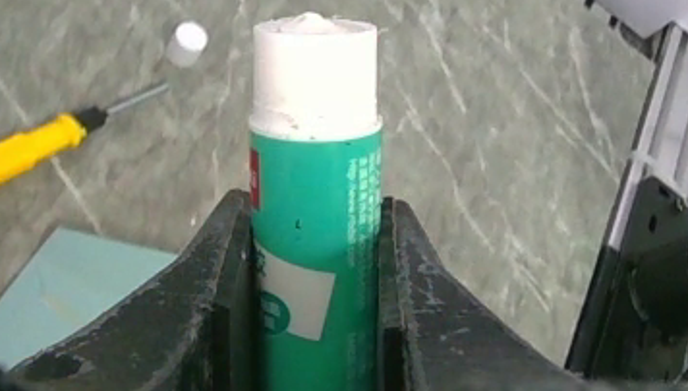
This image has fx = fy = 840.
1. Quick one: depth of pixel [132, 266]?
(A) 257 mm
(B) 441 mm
B
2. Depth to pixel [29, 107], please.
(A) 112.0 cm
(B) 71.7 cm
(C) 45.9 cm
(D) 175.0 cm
C
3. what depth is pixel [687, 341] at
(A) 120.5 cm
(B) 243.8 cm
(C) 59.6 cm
C
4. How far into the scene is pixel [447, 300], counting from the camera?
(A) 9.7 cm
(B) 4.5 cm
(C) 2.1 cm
A
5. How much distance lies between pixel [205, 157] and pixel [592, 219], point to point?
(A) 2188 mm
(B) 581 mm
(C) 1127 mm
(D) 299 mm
D
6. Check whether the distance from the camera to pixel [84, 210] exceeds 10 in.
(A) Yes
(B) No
A
